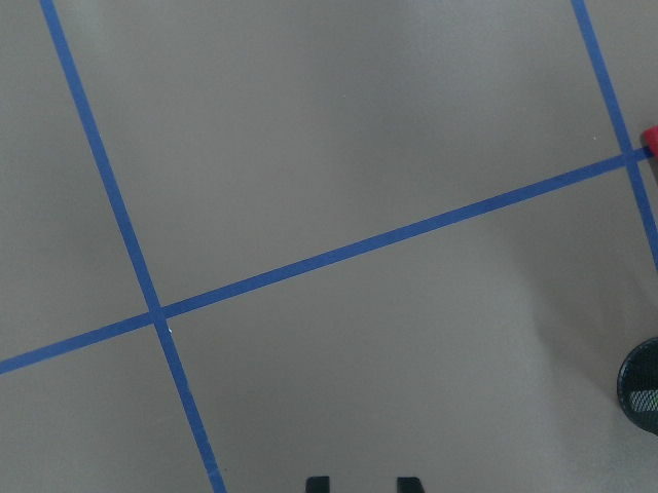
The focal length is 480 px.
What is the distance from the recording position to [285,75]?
1.238 ft

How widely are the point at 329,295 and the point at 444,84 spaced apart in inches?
7.56

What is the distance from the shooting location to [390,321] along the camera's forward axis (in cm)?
38.8

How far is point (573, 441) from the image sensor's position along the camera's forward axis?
1.293ft

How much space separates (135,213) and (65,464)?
8.43 inches

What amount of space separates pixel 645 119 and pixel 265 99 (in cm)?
30.6

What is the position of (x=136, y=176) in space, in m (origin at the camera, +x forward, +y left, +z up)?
(0.378, 0.153, 0.057)

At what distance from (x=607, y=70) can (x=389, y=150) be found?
0.187 m

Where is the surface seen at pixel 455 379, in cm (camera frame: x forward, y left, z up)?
(39.0, -10.4, -10.7)

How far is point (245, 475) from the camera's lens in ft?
1.283

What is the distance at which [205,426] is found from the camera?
38.9 cm

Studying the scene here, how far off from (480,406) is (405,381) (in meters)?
0.065

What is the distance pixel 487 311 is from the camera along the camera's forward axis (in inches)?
15.30

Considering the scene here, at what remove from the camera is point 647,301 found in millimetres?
390

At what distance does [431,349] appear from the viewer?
389 mm

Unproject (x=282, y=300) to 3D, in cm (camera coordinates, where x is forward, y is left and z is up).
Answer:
(38.5, 3.8, -4.2)

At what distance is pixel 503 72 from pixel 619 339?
0.780ft

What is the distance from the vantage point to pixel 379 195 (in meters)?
0.383
